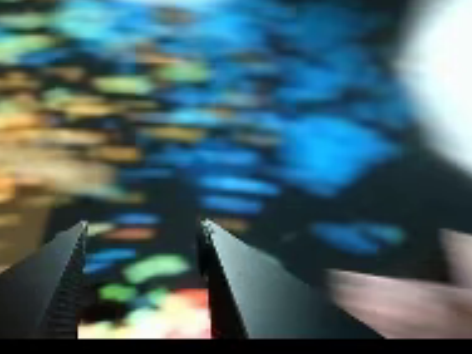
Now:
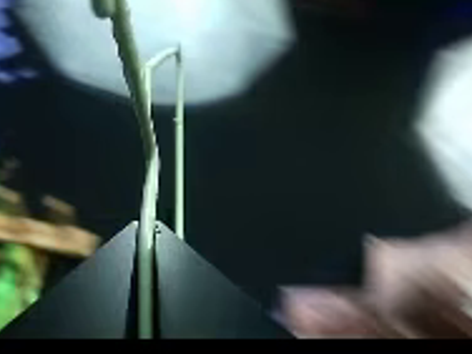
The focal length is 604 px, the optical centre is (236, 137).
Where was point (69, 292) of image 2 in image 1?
on the gripper
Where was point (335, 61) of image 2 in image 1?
out of view
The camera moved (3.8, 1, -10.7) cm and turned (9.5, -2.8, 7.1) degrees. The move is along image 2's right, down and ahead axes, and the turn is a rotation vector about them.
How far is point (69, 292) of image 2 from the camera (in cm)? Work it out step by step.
Same point in image 1: it moves with the camera, so can't triangulate
Estimated depth: about 11.5 cm
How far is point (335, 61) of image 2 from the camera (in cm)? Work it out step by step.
Same point in image 1: out of view, so can't triangulate
Estimated depth: about 56.9 cm
